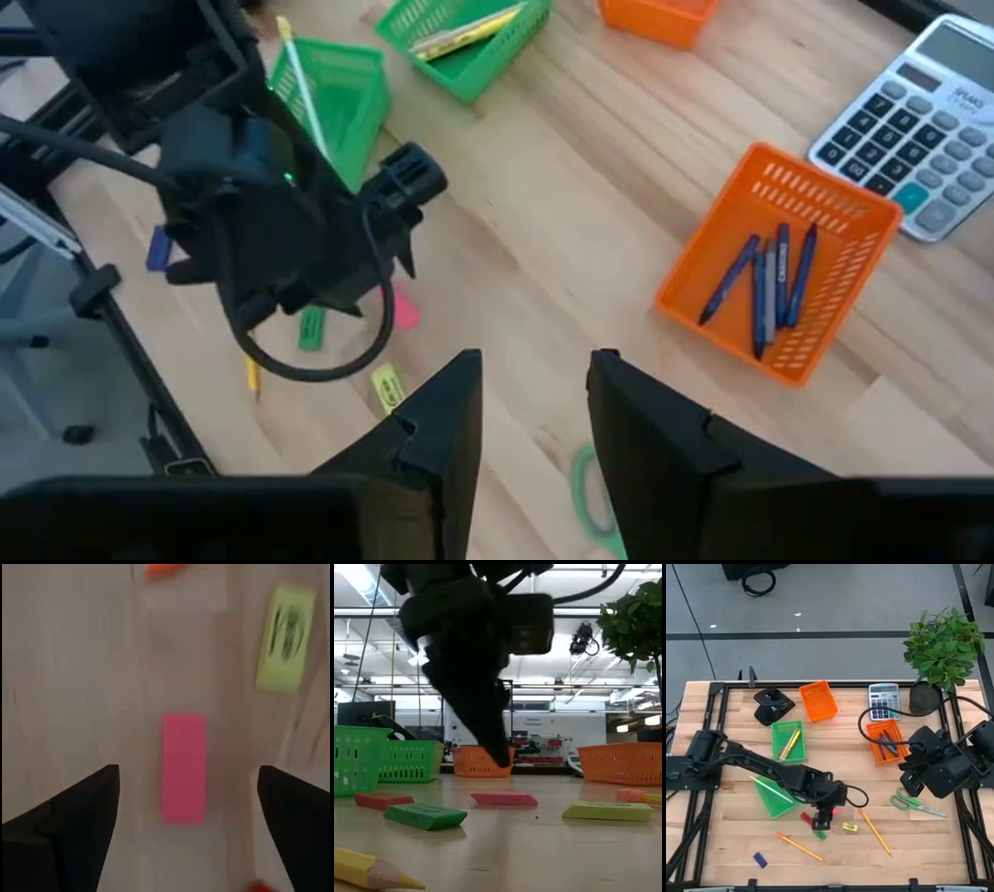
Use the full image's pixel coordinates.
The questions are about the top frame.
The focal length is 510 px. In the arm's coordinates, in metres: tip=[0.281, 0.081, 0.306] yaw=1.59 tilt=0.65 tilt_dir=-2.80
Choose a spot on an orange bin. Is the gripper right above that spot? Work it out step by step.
Orange bin: pixel (785, 259)
Where the gripper would land: (597, 403)
Error right in the image ≈ 0.154 m
Error up in the image ≈ 0.110 m
Image right, in the arm's axes = (cos(yaw), sin(yaw)) = (cos(1.59), sin(1.59)) = (-0.019, 1.000)
Image up, in the arm's axes = (-sin(yaw), cos(yaw)) = (-1.000, -0.019)
Move = error right × image right + error up × image up = 0.154 × (-0.019, 1.000) + 0.110 × (-1.000, -0.019) = (-0.113, 0.152) m
Goal = tip + move = (0.281, 0.081) + (-0.113, 0.152) = (0.168, 0.233) m
Distance to move = √((-0.113)² + 0.152²) = 0.189 m
Lined up (within 0.02 m)? 0.189 ≥ 0.02, so no
